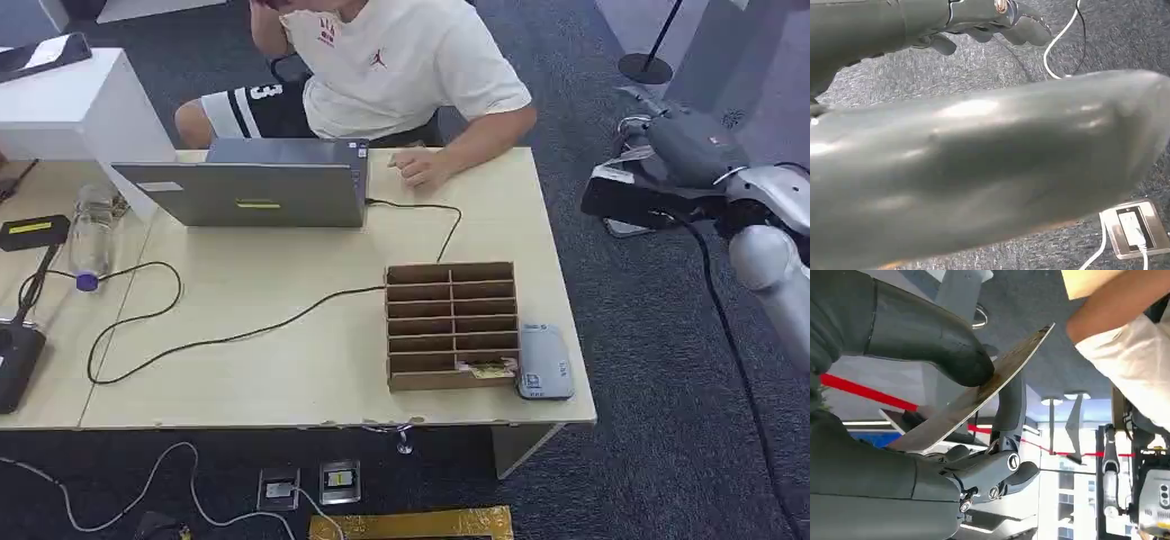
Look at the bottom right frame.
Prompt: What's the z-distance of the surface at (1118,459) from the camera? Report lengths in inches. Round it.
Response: 63 in

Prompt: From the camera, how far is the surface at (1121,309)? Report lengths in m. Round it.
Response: 0.45 m

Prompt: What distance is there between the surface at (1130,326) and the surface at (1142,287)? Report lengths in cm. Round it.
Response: 7 cm

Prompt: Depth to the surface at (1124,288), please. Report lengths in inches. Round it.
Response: 17 in

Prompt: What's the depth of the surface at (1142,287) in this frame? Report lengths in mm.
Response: 424 mm

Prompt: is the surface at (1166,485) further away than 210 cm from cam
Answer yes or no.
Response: no

